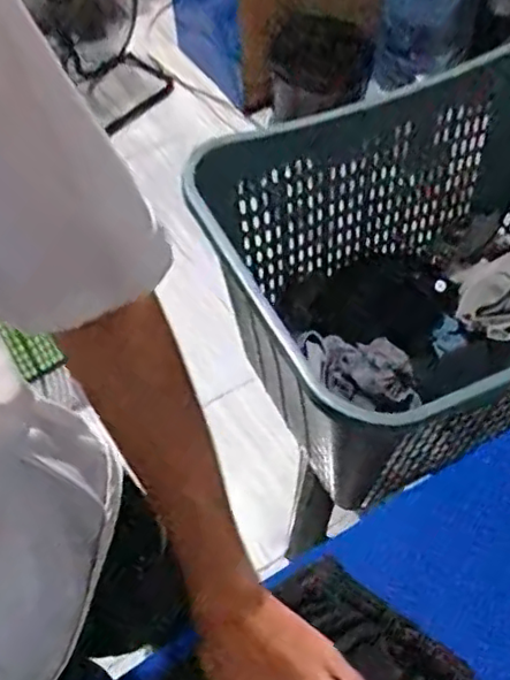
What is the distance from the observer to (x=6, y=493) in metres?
0.399

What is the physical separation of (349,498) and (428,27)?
92.0 centimetres

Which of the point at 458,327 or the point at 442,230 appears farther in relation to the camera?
the point at 442,230

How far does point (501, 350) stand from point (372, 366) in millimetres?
200

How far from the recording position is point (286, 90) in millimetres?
1706

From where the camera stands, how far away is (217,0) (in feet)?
7.228

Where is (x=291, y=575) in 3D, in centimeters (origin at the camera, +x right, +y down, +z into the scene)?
(2.9, 19.2, 52.3)

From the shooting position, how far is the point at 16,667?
43.5cm

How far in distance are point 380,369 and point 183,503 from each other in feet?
1.653

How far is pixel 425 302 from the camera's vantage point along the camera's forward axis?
3.407 feet

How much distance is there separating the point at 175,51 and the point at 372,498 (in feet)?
5.956

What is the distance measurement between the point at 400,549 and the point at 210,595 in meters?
0.528

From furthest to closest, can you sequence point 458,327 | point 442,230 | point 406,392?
1. point 442,230
2. point 458,327
3. point 406,392

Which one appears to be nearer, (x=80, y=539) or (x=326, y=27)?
(x=80, y=539)

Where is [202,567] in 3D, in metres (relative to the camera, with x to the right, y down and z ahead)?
(-0.038, 0.158, 0.452)

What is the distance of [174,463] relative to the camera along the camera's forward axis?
44.8cm

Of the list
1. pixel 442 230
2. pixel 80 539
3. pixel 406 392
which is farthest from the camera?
pixel 442 230

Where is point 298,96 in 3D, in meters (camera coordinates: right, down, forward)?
(0.109, -0.549, 1.711)

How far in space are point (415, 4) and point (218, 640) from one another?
4.255ft

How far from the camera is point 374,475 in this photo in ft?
2.939

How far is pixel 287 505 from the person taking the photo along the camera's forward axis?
1.433 meters

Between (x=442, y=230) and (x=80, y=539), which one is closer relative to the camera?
(x=80, y=539)

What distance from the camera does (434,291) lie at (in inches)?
40.35
